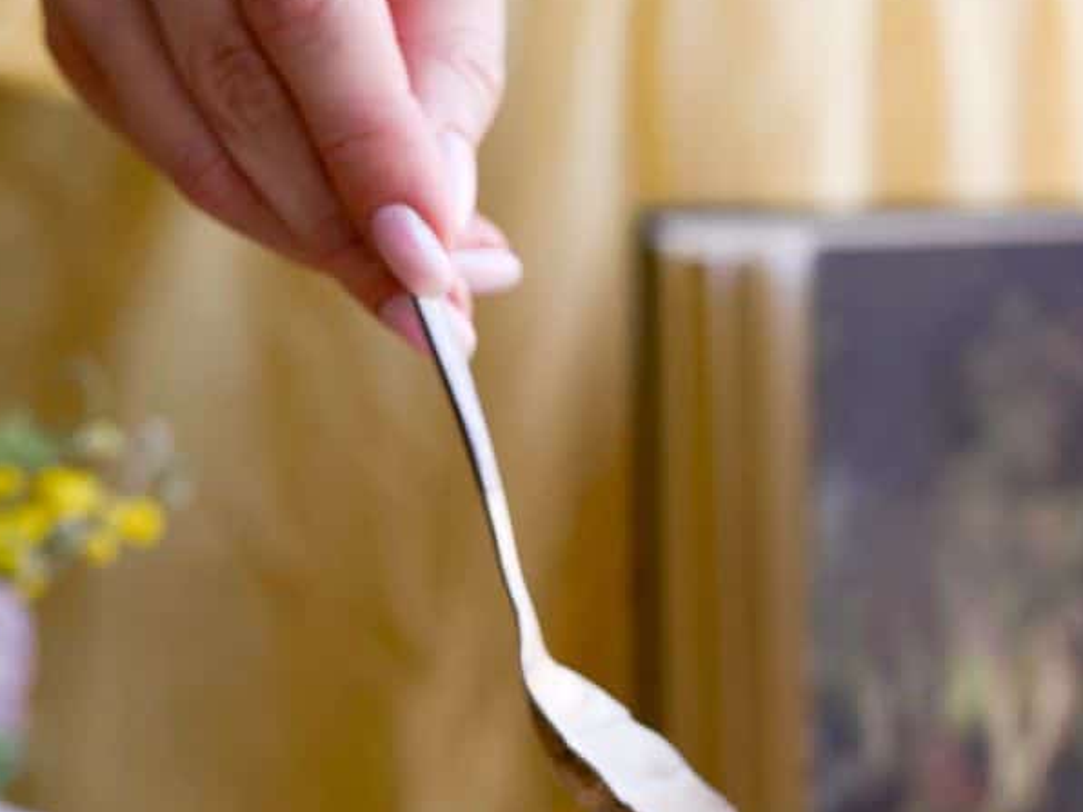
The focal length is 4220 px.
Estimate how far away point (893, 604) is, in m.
1.239
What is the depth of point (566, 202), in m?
1.321
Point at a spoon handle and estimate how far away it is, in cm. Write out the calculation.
Position in the image: (480, 465)
Endpoints: (433, 300), (538, 662)
Size in pixels = √((538 − 433)² + (662 − 300)²) = 377 px
True size ≈ 7.0 cm
Distance = focal length × true size ÷ size in pixels = 4220 × 7.0 ÷ 377 = 78.4 cm
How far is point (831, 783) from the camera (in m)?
1.243
